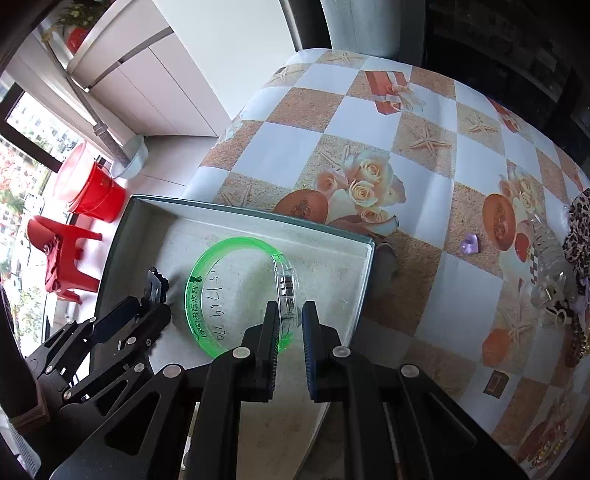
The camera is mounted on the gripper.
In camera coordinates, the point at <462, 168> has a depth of 145 millimetres.
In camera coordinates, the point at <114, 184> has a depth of 1012 millimetres.
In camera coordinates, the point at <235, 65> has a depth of 332 millimetres.
